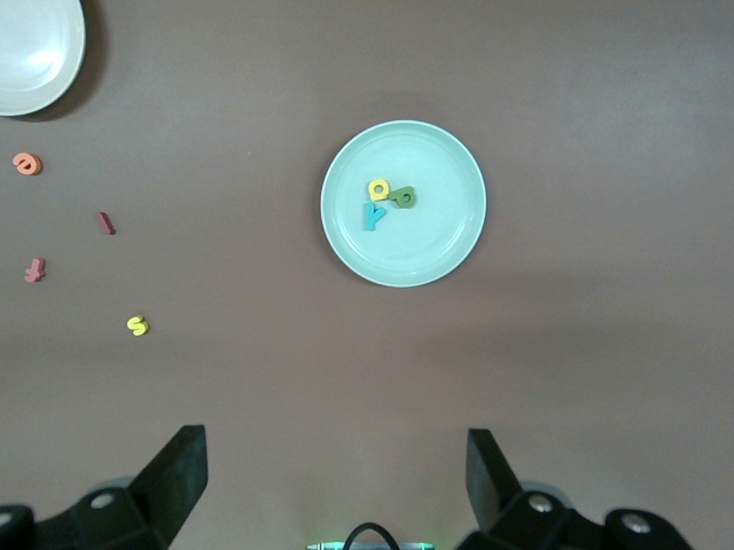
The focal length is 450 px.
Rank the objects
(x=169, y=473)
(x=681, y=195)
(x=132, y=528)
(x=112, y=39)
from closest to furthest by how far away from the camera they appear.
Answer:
(x=132, y=528) < (x=169, y=473) < (x=112, y=39) < (x=681, y=195)

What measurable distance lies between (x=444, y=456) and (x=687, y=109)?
21.76 inches

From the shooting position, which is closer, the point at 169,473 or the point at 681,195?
the point at 169,473

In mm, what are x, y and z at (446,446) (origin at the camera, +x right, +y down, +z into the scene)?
(110, 244, 636)

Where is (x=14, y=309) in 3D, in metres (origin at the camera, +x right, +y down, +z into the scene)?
(-0.470, 0.044, 0.581)

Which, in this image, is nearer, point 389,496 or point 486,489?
point 486,489

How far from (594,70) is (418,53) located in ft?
0.697

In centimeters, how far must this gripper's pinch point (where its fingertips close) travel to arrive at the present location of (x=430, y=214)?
42.5

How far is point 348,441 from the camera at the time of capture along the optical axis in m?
0.633

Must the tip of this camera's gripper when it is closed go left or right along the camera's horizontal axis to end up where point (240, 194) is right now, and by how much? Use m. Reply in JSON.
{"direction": "left", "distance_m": 0.150}

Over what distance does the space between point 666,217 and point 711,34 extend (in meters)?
0.214

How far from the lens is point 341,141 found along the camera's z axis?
0.539m

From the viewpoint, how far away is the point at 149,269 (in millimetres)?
570

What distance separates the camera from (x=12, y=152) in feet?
1.756

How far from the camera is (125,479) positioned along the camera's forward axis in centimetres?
64.0

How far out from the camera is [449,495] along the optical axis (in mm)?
655

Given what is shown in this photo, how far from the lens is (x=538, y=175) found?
1.810 feet

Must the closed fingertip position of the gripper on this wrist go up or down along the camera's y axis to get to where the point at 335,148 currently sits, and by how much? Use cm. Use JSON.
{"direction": "up", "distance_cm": 21.6}

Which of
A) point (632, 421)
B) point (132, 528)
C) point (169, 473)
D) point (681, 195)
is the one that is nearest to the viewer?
point (132, 528)

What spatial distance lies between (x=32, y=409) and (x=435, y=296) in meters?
0.581

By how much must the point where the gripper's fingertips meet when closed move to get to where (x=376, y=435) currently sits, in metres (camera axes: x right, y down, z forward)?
(0.021, 0.167, 0.467)

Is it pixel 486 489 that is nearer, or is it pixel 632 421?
pixel 486 489

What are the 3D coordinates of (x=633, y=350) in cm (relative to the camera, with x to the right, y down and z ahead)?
(36.3, 10.1, 60.6)

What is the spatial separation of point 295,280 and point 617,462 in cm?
53.7

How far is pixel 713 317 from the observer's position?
23.55 inches

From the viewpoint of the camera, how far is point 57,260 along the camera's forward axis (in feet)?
1.857

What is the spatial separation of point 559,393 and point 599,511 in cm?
21.3
